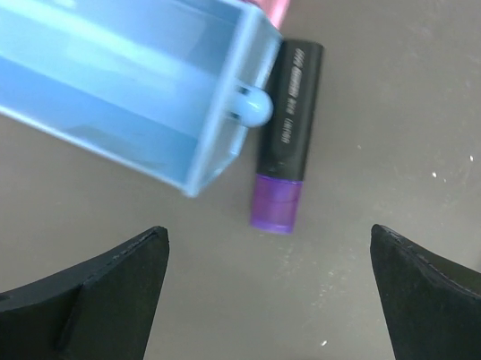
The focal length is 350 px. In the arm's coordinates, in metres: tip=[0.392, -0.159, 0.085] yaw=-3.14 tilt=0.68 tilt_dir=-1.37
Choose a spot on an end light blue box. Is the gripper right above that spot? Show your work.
End light blue box: pixel (144, 69)
Spot straight below the gripper: (282, 207)
Error right in the image ~ -0.081 m
Error up in the image ~ 0.077 m
Image right, in the arm's axes = (cos(yaw), sin(yaw)) = (cos(-3.14), sin(-3.14)) = (-1.000, -0.002)
Image up, in the arm's axes = (-sin(yaw), cos(yaw)) = (0.002, -1.000)
Move = error right * image right + error up * image up = -0.081 * (-1.000, -0.002) + 0.077 * (0.002, -1.000) = (0.081, -0.077) m
Goal = tip + move = (0.392, -0.159) + (0.081, -0.077) = (0.473, -0.236) m
Length of the move = sqrt(0.081**2 + (-0.077)**2) = 0.112 m
Lined up (within 0.02 m)? 0.112 >= 0.02, so no
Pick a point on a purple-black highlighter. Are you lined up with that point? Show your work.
Purple-black highlighter: pixel (295, 75)
Spot straight below the gripper: (282, 207)
Error right in the image ~ 0.006 m
Error up in the image ~ 0.071 m
Image right, in the arm's axes = (cos(yaw), sin(yaw)) = (cos(-3.14), sin(-3.14)) = (-1.000, -0.002)
Image up, in the arm's axes = (-sin(yaw), cos(yaw)) = (0.002, -1.000)
Move = error right * image right + error up * image up = 0.006 * (-1.000, -0.002) + 0.071 * (0.002, -1.000) = (-0.006, -0.071) m
Goal = tip + move = (0.392, -0.159) + (-0.006, -0.071) = (0.386, -0.230) m
Length of the move = sqrt((-0.006)**2 + (-0.071)**2) = 0.071 m
Lined up (within 0.02 m)? 0.071 >= 0.02, so no
